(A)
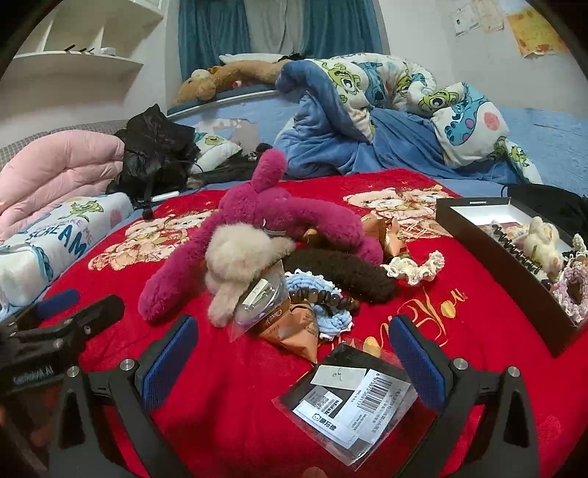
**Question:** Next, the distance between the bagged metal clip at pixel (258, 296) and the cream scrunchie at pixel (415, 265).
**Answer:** 14.2 centimetres

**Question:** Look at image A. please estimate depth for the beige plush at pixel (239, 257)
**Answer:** 18.5 centimetres

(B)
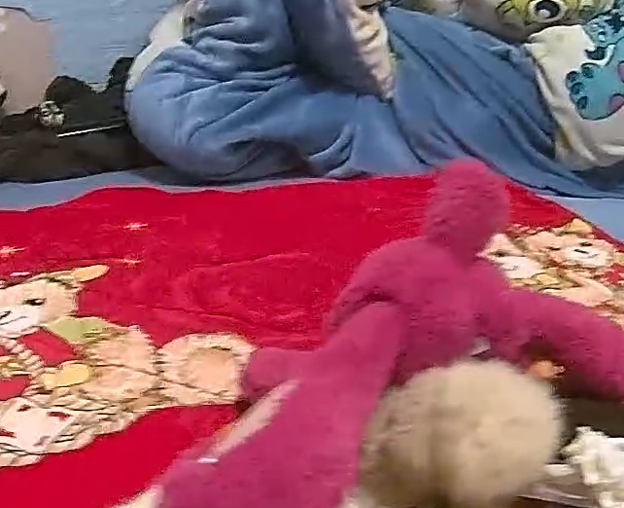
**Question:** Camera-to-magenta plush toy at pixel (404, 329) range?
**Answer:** 22.5 centimetres

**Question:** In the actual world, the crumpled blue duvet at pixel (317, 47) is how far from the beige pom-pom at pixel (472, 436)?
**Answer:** 79.9 centimetres

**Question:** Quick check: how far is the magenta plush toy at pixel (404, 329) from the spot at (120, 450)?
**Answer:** 14.4 centimetres

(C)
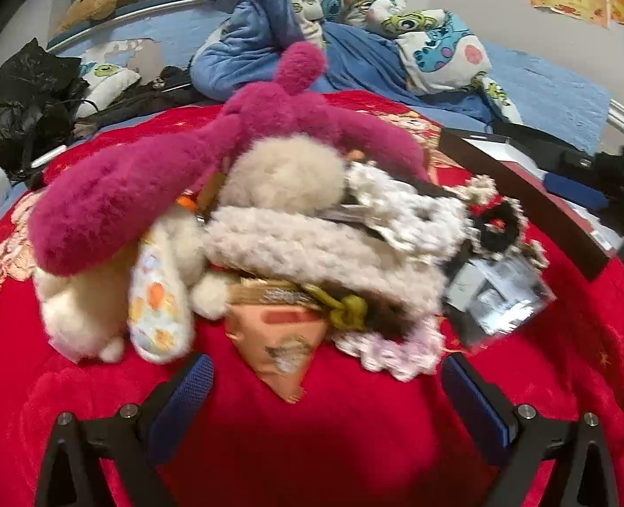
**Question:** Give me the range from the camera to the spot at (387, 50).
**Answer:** 74.7 centimetres

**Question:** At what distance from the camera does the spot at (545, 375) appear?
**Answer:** 10.7 centimetres

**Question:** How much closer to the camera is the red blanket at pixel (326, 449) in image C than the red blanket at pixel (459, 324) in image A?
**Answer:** 5.5 centimetres

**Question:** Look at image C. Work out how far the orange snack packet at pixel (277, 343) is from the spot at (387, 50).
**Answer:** 104.8 centimetres

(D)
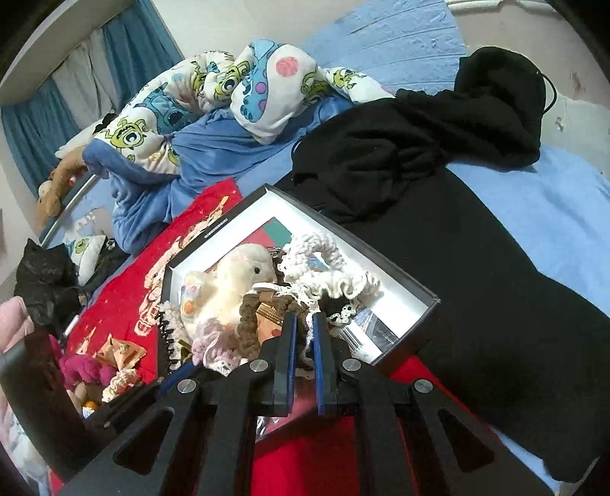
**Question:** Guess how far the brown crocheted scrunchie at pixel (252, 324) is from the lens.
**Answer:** 13.7 centimetres

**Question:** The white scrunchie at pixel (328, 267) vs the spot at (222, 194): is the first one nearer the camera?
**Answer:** yes

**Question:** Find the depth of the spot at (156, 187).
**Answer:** 75.8 centimetres

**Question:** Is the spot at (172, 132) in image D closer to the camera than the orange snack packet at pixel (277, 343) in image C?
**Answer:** no

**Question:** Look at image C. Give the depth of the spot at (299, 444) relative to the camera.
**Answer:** 9.2 centimetres

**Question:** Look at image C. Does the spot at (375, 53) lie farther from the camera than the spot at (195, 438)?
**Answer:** yes

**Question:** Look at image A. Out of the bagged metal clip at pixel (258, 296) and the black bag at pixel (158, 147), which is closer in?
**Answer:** the bagged metal clip

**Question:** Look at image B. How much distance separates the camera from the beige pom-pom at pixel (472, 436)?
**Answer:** 19.1 centimetres

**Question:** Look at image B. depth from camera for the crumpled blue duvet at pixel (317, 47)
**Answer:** 89.1 centimetres

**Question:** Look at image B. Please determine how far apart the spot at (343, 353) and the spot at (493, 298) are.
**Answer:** 9.1 centimetres

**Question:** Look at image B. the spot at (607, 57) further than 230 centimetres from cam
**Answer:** no

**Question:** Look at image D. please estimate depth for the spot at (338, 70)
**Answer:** 64.8 centimetres

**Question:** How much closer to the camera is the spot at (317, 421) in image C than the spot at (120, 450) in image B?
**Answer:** 15.8 centimetres

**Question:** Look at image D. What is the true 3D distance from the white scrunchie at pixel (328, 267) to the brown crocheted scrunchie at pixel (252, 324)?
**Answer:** 6.2 centimetres

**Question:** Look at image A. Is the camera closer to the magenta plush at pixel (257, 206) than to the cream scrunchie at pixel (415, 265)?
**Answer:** no

